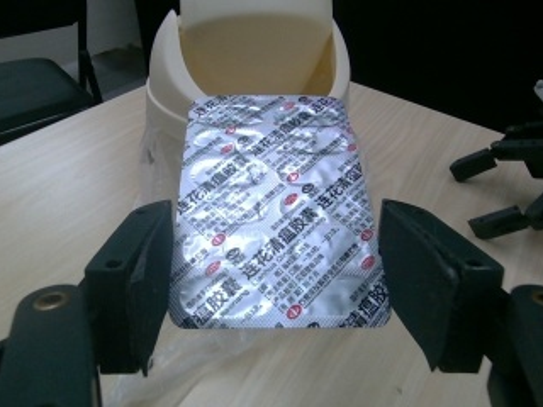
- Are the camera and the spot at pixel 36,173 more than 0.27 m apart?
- Yes.
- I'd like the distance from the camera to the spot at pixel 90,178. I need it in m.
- About 0.364 m.
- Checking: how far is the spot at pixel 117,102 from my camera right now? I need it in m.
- About 0.477 m.
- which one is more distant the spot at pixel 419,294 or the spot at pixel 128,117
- The spot at pixel 128,117.
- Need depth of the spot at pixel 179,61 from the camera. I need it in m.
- About 0.206 m.
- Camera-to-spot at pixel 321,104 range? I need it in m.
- About 0.146 m.
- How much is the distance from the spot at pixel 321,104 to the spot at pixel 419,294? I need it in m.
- About 0.087 m.
